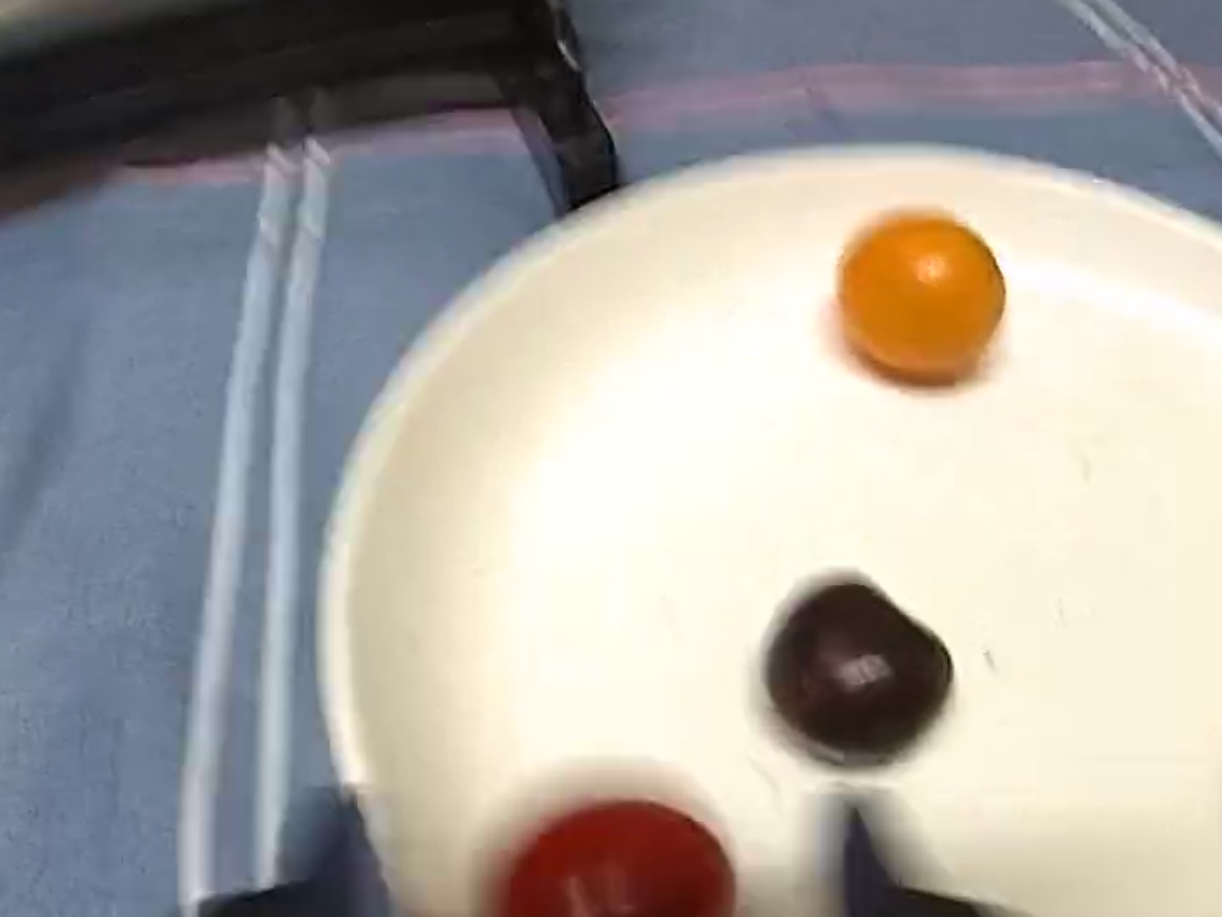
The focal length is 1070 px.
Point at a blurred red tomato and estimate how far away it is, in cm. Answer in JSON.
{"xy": [617, 902], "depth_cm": 12.4}
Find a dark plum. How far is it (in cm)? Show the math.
Position in the image: (856, 671)
Edges: (779, 620), (924, 736)
Size in pixels = sqrt((924 - 779)^2 + (736 - 620)^2) = 186 px
Physical size ≈ 3.1 cm
Depth = focal length * physical size / size in pixels = 1070 * 3.1 / 186 = 17.8 cm
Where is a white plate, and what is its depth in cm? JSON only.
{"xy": [1116, 511], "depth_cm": 21.1}
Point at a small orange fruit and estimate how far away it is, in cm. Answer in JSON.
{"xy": [920, 297], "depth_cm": 22.1}
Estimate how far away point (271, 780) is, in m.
0.181
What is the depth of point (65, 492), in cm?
22.6
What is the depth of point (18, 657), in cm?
19.7
